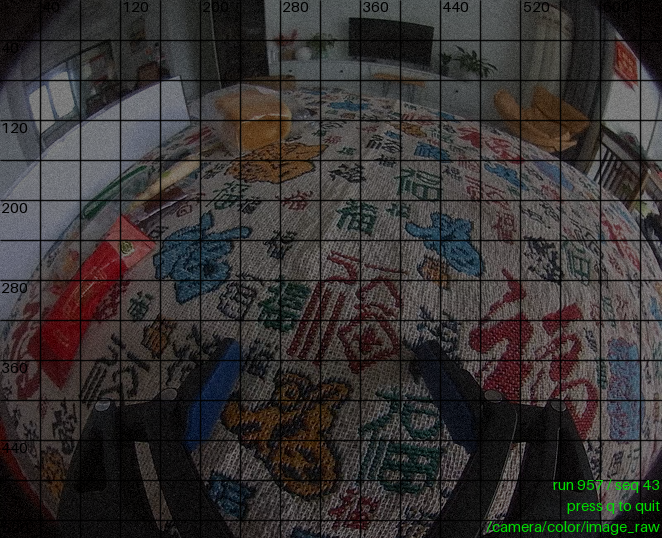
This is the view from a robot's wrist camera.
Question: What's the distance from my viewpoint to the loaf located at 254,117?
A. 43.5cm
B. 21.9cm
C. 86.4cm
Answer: B

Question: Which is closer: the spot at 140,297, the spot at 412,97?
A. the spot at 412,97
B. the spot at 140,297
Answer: B

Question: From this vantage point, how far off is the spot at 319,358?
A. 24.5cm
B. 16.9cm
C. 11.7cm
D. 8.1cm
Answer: C

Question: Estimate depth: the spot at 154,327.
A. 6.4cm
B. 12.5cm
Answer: B

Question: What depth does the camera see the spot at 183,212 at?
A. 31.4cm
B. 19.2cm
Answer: B

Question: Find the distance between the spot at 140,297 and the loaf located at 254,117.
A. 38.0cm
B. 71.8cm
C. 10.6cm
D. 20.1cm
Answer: D

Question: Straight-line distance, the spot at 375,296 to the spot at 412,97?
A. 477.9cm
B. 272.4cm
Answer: B

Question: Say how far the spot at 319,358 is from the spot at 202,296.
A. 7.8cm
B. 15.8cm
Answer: A

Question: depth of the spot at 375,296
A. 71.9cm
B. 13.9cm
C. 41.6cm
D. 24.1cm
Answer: B

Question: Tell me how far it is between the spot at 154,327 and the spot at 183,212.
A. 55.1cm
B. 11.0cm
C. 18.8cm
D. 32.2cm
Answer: B

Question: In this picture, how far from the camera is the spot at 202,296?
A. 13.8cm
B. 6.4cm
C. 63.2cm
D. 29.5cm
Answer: A

